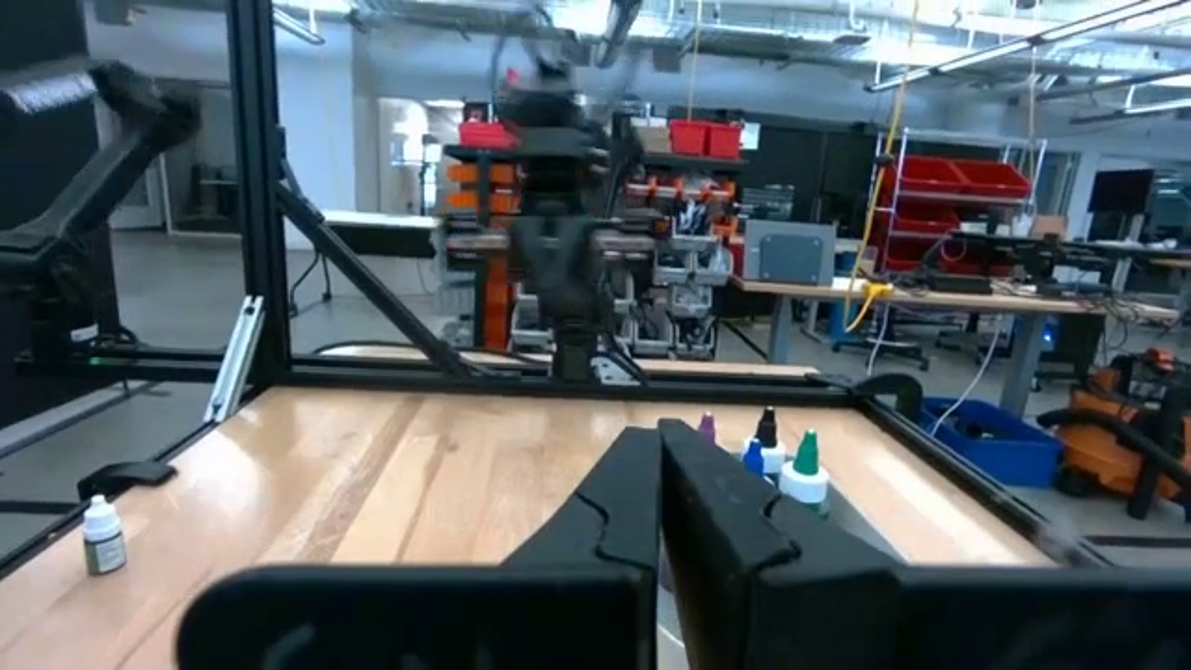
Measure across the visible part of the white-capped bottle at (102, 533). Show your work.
Actual size ≈ 4.9 cm
Endpoints: (97, 495), (108, 573)
Size in the image = √((108 − 97)² + (573 − 495)²) = 79 px
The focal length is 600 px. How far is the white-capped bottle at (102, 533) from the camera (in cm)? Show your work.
Distance = focal length × actual size / size in the image = 600 × 4.9 / 79 = 37.2 cm
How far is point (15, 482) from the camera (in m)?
1.978
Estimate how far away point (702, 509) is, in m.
0.075
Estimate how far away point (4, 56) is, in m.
2.180
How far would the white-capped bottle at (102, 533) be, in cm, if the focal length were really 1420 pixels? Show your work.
Distance = focal length × actual size / size in the image = 1420 × 4.9 / 79 = 88.1 cm
